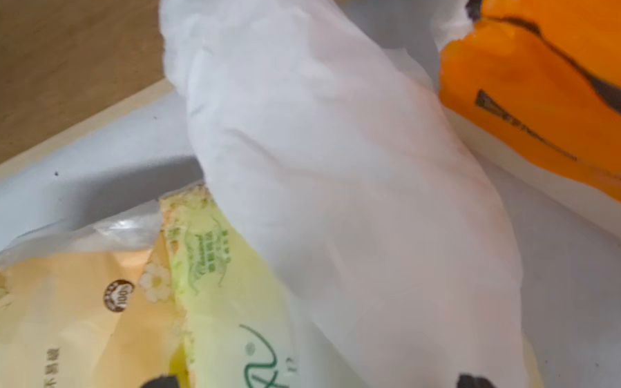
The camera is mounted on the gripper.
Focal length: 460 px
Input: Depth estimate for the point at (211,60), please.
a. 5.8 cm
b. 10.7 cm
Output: b
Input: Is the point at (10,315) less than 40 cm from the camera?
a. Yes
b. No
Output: a
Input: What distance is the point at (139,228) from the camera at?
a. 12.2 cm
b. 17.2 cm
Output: b
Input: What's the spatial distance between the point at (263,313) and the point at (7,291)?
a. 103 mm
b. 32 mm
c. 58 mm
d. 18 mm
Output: a
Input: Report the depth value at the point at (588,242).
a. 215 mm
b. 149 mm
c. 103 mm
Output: b
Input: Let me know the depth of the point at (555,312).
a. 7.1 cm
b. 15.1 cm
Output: b
